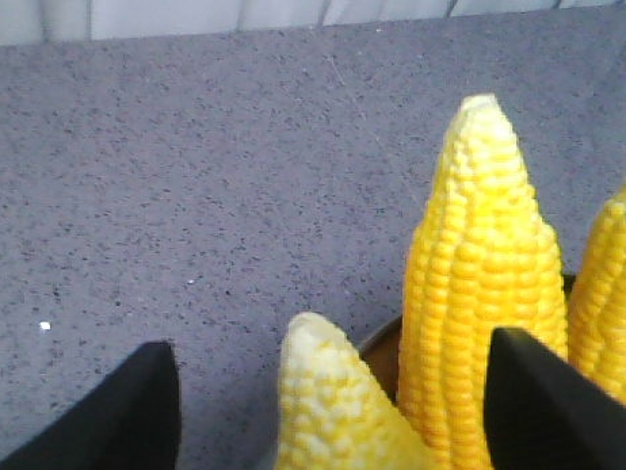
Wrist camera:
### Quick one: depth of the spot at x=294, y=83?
48.2 cm

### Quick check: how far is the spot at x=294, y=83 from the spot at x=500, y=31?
22.5 cm

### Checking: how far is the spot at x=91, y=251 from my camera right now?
35.8 cm

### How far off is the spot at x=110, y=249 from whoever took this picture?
36.2 cm

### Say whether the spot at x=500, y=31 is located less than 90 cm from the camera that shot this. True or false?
true

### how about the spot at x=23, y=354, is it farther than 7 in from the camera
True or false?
true

